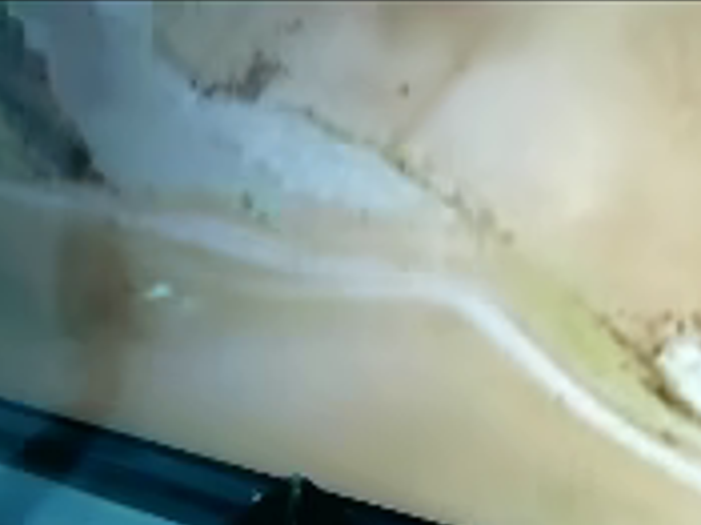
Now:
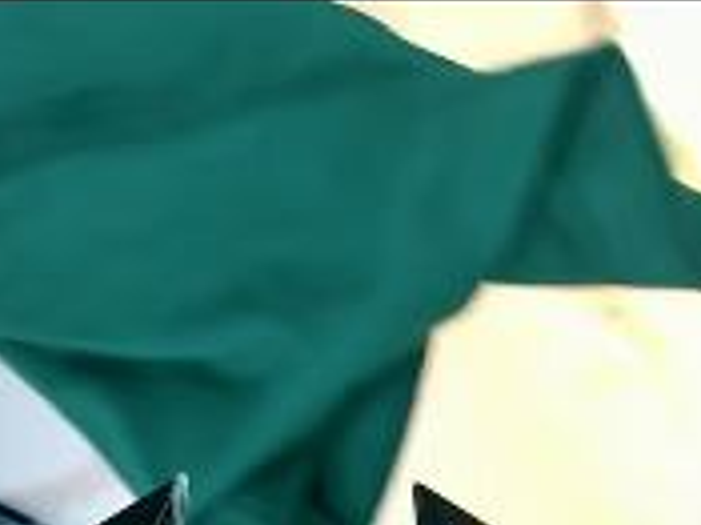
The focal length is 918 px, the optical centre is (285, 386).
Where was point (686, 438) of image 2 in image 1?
out of view
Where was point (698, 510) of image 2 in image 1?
out of view
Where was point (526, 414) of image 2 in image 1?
out of view
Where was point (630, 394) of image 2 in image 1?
out of view
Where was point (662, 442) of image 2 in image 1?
out of view
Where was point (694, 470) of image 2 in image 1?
out of view
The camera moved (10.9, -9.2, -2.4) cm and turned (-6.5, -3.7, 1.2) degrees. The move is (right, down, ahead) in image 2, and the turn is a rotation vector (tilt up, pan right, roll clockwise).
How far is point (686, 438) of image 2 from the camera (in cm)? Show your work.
In image 1: out of view, so can't triangulate
Estimated depth ≈ 28.1 cm
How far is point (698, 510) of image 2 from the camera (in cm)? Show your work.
In image 1: out of view, so can't triangulate
Estimated depth ≈ 28.2 cm
